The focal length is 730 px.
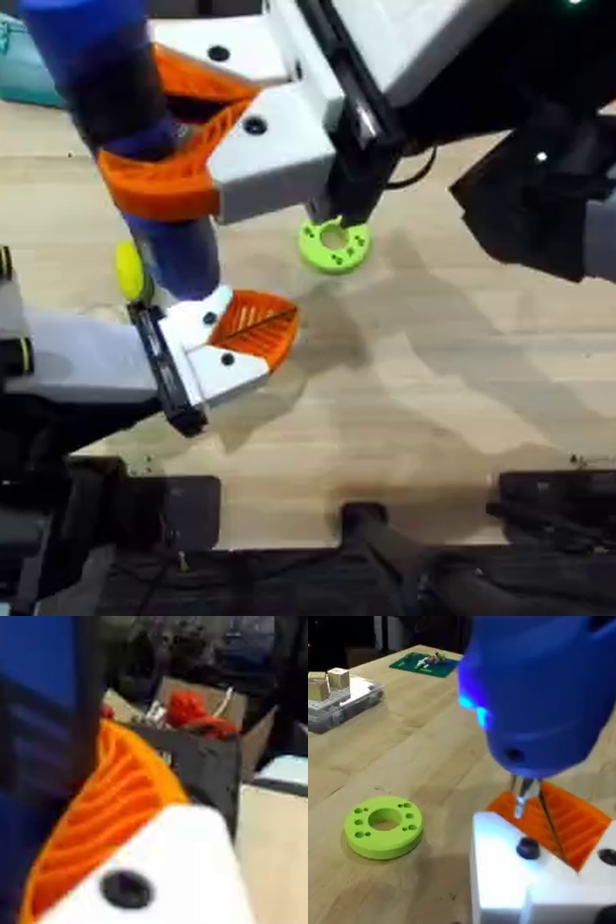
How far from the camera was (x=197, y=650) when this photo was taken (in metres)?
3.038

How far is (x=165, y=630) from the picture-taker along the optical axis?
3.164 meters

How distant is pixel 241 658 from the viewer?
9.714ft

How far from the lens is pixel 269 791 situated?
912 mm
